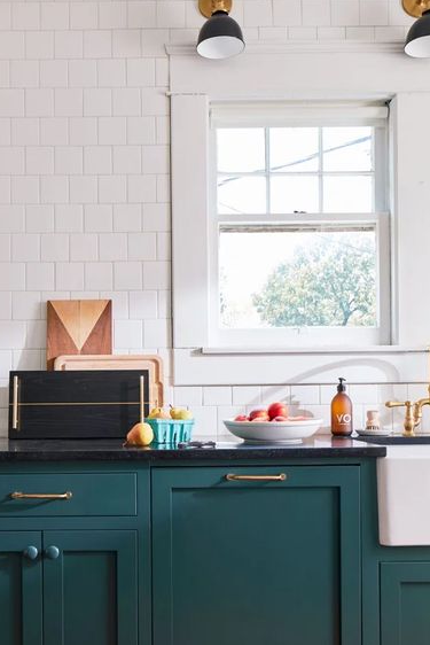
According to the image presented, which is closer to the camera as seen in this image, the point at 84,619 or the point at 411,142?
the point at 84,619

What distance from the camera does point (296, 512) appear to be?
2348 millimetres

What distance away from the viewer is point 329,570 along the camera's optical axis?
2332 millimetres

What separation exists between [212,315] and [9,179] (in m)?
1.05

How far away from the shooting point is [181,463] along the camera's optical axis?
7.65 ft

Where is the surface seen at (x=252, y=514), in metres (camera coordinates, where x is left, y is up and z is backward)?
(-0.12, -0.63, -2.34)

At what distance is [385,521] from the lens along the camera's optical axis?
2319 mm

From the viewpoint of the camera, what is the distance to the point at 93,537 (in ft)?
7.52

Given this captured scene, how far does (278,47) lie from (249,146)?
422 mm

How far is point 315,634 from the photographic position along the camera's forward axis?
230cm

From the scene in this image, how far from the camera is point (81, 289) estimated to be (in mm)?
3102

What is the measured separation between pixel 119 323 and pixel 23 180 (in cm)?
74

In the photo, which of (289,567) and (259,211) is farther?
(259,211)

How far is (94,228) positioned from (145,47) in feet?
2.68

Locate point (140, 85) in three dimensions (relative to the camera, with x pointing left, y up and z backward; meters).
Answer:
(0.32, 1.02, -3.18)

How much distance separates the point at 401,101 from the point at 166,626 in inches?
93.1

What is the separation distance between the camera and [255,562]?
7.61 ft

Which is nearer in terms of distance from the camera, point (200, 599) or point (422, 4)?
point (200, 599)

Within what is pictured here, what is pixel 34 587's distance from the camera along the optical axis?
2.26 metres

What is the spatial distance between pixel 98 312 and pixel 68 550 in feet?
3.64

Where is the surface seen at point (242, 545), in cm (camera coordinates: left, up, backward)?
(-9, -73, -232)
